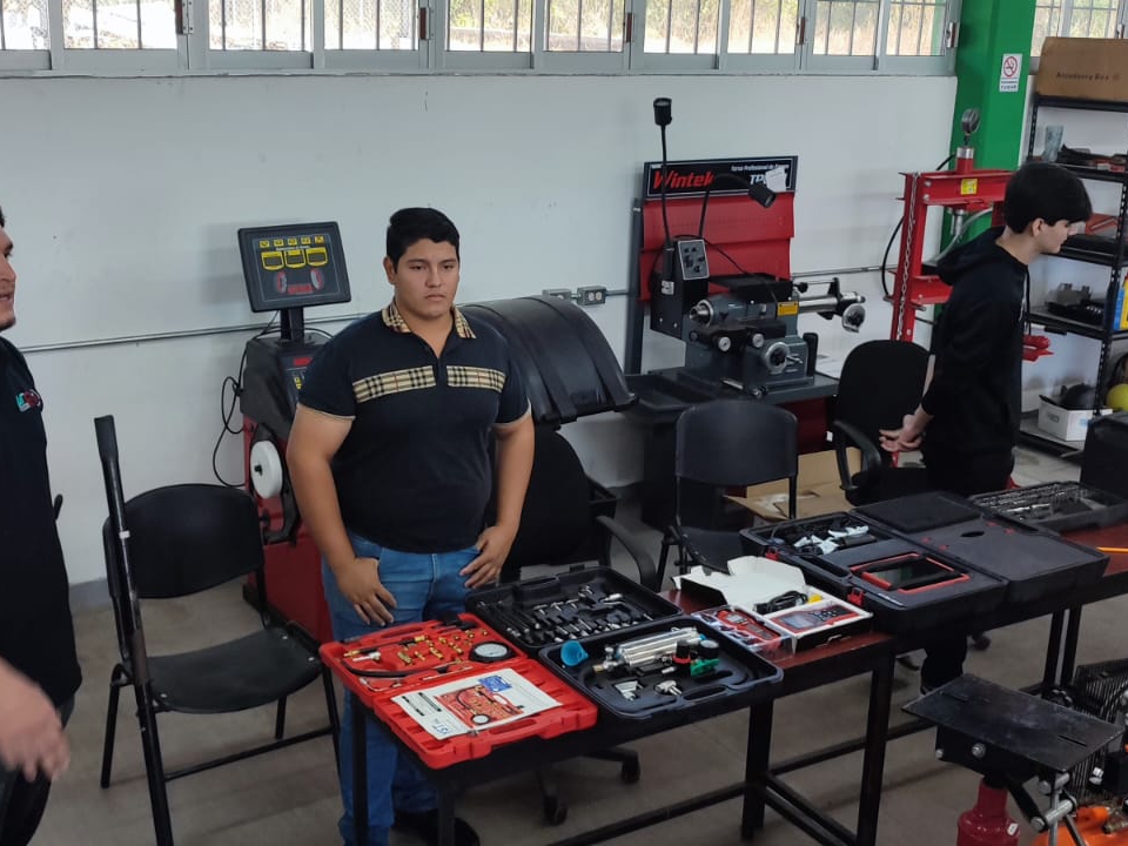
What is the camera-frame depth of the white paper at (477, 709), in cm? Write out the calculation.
Edge pixels: (393, 698), (560, 704)
Actual span across the view ~ 26.9 cm
Span in the image = sqrt((560 - 393)**2 + (704 - 698)**2) = 167 px
Focal length ~ 1320 px
Depth = focal length * actual span / span in the image = 1320 * 26.9 / 167 = 212.6 cm
